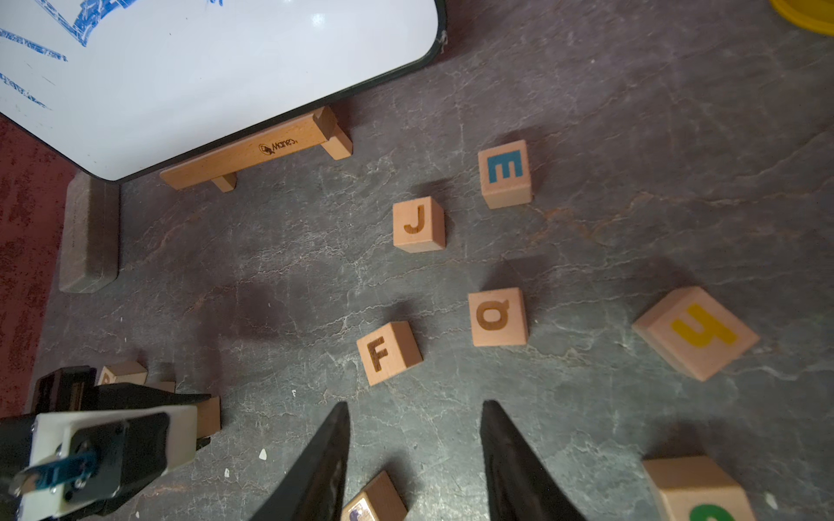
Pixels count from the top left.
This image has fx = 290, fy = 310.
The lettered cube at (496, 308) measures 0.030 meters across.
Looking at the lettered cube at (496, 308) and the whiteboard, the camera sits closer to the lettered cube.
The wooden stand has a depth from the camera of 0.214 meters.
